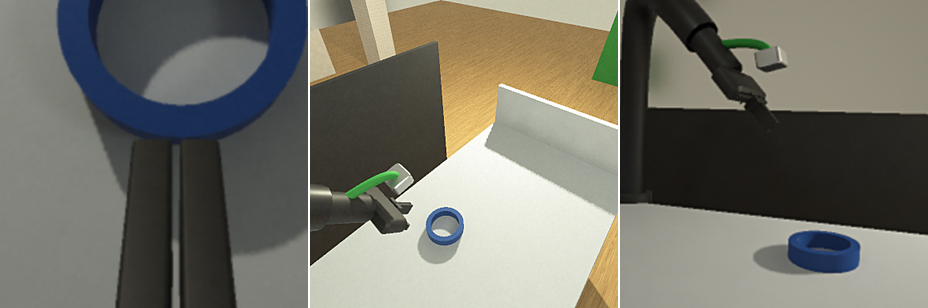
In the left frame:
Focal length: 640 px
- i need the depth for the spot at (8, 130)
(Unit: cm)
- 27.5cm
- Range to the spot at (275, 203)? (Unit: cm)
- 26.4cm
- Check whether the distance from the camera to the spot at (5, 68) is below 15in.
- yep
